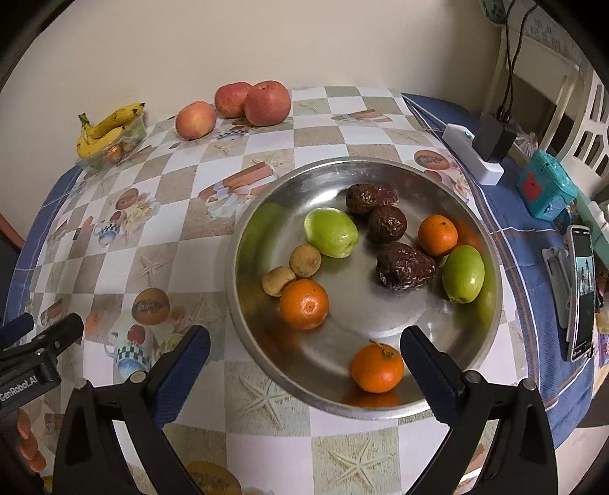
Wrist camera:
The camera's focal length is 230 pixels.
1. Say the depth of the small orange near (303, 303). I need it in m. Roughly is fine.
0.16m
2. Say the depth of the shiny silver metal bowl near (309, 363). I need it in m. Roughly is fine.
0.16m
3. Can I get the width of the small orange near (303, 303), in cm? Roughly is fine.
4cm
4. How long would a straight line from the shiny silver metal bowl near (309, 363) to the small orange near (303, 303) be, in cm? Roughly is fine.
5cm
